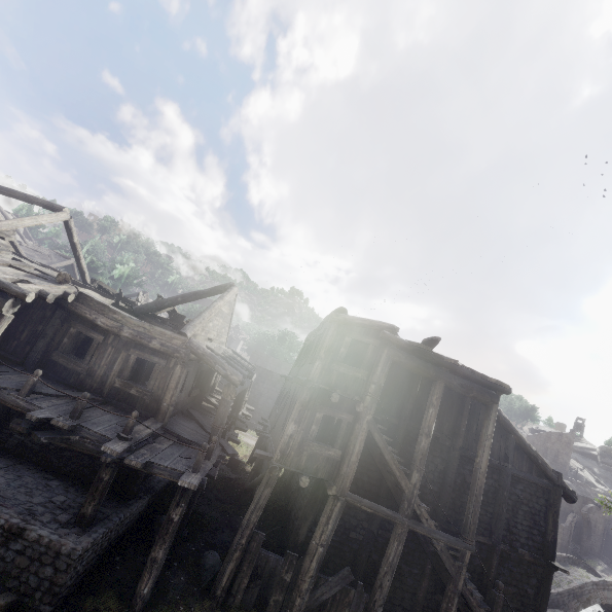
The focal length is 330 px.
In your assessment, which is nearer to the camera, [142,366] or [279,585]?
[279,585]

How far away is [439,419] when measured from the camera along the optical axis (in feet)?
45.1

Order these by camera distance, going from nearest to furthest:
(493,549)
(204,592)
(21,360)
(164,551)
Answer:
(164,551)
(204,592)
(21,360)
(493,549)

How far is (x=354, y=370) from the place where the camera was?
38.3 feet

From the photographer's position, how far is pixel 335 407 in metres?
11.4

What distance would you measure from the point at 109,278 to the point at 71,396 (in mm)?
46998

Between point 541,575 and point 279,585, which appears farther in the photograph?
point 541,575

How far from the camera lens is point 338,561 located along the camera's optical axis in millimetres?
12042

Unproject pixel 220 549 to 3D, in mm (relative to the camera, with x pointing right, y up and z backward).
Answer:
(-3015, -8699, -11603)

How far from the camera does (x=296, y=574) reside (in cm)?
996

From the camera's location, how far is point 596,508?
149 ft

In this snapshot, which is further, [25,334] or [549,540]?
[549,540]

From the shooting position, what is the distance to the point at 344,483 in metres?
10.6

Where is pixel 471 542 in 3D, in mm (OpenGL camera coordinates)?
(5513, -7895, -10673)

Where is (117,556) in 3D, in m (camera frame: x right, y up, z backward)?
(-5.58, -7.49, -9.77)

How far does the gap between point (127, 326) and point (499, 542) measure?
655 inches

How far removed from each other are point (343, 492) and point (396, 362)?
4.67 m

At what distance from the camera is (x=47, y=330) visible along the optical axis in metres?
11.8

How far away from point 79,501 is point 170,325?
748cm

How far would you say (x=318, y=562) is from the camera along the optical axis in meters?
9.92

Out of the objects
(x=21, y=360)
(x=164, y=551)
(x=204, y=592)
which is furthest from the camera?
(x=21, y=360)

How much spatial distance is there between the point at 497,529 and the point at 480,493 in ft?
11.3

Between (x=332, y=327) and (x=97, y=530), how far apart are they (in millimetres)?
8911
